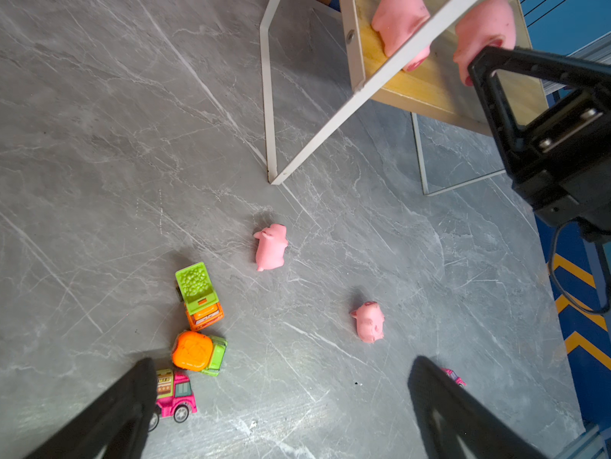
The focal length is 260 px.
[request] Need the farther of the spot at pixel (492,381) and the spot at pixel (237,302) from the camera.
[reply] The spot at pixel (492,381)
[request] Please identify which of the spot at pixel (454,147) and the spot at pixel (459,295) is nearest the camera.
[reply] The spot at pixel (459,295)
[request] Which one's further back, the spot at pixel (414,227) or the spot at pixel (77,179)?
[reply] The spot at pixel (414,227)
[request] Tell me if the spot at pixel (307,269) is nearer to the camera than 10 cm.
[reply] No
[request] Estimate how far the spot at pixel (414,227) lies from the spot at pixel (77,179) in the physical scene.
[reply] 42.4 cm
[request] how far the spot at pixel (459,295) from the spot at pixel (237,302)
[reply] 37.2 cm
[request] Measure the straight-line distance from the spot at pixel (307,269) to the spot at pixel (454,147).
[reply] 40.8 cm
